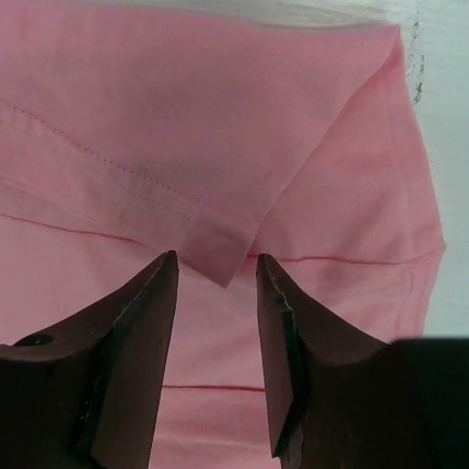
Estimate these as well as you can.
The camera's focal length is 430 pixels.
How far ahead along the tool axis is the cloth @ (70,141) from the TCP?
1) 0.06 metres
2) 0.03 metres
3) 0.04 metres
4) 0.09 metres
2
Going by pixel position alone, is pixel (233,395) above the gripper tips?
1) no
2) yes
1
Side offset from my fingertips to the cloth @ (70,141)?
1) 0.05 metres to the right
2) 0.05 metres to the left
2
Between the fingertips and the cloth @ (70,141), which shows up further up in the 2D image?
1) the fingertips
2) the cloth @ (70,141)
2
